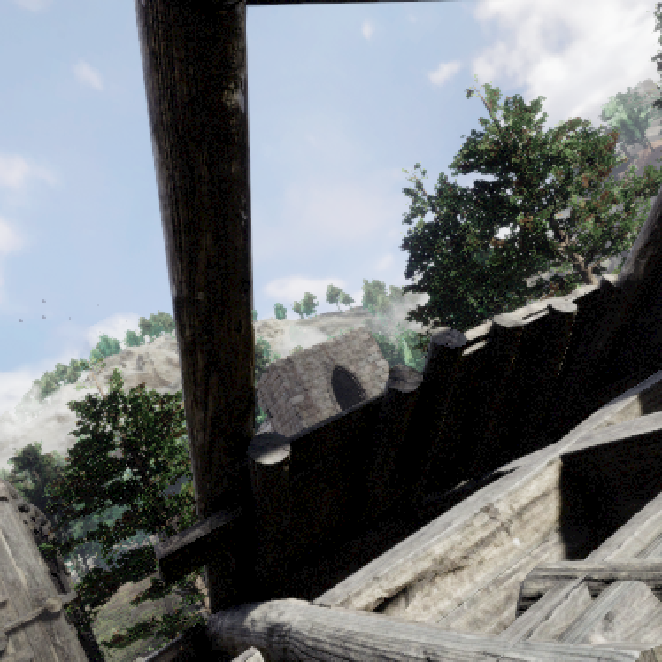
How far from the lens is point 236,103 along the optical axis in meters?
2.72

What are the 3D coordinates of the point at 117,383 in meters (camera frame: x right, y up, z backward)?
(-6.03, -1.48, -16.65)

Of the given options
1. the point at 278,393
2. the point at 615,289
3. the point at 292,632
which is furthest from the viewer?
the point at 278,393

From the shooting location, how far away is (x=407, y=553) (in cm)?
342

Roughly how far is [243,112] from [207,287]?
3.10 ft

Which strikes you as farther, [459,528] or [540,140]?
[540,140]

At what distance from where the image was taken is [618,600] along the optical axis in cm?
152

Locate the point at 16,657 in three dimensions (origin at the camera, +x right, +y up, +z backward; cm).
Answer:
(-593, -620, -1133)

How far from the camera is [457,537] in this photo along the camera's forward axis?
11.6 ft

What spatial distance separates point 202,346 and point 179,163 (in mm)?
1097

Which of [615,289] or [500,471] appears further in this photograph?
[615,289]

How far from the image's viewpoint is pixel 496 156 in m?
12.7

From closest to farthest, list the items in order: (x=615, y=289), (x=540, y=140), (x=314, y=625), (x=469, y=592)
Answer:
(x=314, y=625)
(x=469, y=592)
(x=615, y=289)
(x=540, y=140)

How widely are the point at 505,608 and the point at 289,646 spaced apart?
1.31 m

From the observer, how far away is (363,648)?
2.27 meters

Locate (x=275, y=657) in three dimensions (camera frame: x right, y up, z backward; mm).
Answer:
(-326, -1971, -3493)

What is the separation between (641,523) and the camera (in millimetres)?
1939

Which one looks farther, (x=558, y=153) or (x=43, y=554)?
(x=43, y=554)

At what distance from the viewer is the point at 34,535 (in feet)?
48.9

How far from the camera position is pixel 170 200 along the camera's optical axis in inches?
113

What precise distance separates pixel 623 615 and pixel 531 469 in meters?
2.54

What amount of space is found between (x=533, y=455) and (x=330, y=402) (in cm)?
2480

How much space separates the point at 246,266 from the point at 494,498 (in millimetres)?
2193
